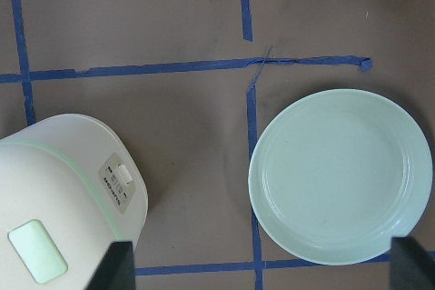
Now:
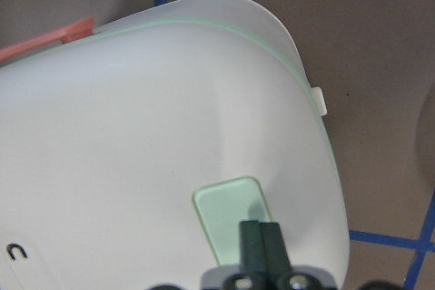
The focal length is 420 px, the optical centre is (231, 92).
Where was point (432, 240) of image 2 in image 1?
[263, 259]
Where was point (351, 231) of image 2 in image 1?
[204, 265]
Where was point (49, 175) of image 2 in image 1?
out of view
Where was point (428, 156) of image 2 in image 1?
[238, 197]
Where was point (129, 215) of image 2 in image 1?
out of view
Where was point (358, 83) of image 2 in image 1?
[176, 154]
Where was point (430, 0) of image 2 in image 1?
[205, 93]
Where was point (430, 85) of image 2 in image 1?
[223, 147]
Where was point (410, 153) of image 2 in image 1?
[226, 196]
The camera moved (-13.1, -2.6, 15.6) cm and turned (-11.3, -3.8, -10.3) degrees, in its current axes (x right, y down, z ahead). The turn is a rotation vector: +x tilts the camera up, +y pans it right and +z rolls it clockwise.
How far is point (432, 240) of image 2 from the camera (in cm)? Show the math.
In image 1: (263, 259)
Lens distortion: small
Corrected for the turn = (263, 259) rotated by (11.3, 3.8, 10.3) degrees = (267, 175)
Disparity in x = 267 − 432 = -165 px
Pixels from centre = 267 − 231 = 36 px
Depth = (focal length × move right − pixels from centre × move ahead) ÷ disparity = (420 × (-13.1) − 36 × 15.6) ÷ (-165) = (-5502 − 561.6) ÷ (-165) = -6063.6 ÷ (-165) = 36.7 cm
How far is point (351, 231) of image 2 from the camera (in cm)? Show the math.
In image 1: (204, 265)
Lens distortion: small
Corrected for the turn = (204, 265) rotated by (11.3, 3.8, 10.3) degrees = (211, 170)
Disparity in x = 211 − 351 = -140 px
Pixels from centre = 211 − 231 = -20 px
Depth = (focal length × move right − pixels from centre × move ahead) ÷ disparity = (420 × (-13.1) − (-20) × 15.6) ÷ (-140) = (-5502 − (-312)) ÷ (-140) = -5190 ÷ (-140) = 37.1 cm
